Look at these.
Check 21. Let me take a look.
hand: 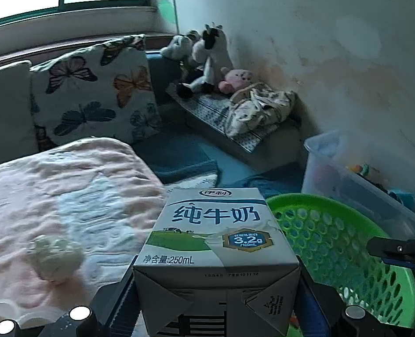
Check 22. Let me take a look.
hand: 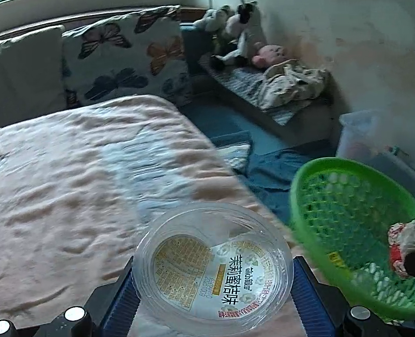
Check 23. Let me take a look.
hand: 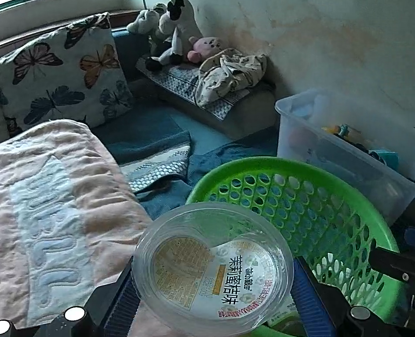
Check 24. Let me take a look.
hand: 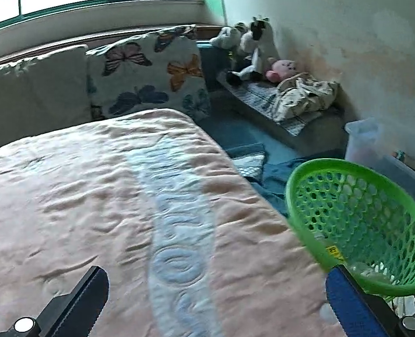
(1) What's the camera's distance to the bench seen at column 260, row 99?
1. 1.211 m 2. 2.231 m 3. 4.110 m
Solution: 1. 1.211 m
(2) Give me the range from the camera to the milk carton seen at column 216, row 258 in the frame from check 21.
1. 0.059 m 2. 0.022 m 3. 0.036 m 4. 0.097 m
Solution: 4. 0.097 m
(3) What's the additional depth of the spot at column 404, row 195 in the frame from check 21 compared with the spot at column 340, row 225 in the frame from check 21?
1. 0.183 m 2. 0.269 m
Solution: 2. 0.269 m
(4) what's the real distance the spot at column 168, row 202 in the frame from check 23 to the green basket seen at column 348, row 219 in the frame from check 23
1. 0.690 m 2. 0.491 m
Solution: 2. 0.491 m
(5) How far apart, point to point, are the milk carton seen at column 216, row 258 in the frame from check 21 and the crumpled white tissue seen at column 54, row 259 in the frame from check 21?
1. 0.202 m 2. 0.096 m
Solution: 1. 0.202 m
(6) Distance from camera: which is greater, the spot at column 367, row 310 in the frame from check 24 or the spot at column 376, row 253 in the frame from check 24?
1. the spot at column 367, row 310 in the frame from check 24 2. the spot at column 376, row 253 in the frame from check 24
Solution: 2. the spot at column 376, row 253 in the frame from check 24
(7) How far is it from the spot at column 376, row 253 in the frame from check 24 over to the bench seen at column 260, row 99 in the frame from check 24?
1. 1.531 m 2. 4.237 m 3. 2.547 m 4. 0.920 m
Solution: 4. 0.920 m
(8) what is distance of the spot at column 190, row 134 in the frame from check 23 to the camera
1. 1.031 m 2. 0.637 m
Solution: 1. 1.031 m
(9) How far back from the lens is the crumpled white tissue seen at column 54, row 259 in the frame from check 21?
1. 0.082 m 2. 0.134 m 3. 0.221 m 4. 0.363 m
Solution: 3. 0.221 m
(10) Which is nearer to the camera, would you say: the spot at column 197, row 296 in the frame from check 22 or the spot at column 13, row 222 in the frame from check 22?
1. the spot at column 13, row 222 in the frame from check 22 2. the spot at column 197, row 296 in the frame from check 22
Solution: 2. the spot at column 197, row 296 in the frame from check 22
